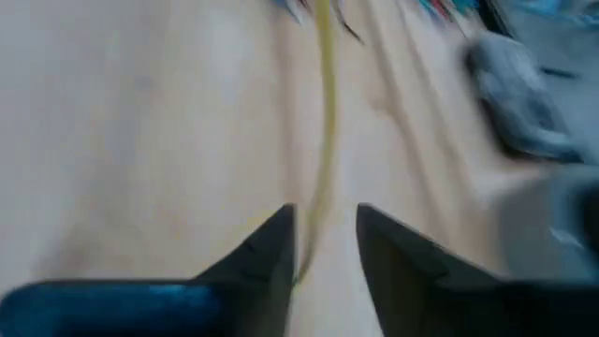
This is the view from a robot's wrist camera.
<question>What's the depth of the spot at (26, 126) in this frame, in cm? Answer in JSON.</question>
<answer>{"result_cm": 17.8}</answer>
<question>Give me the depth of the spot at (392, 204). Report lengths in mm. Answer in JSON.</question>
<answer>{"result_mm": 234}</answer>
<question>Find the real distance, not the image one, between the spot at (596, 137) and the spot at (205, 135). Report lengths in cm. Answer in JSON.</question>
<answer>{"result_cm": 41.2}</answer>
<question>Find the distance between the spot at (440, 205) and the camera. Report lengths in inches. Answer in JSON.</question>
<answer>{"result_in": 9.8}</answer>
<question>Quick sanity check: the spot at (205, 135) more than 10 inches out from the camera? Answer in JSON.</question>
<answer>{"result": false}</answer>
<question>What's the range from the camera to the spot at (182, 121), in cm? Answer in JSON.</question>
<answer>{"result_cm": 21.1}</answer>
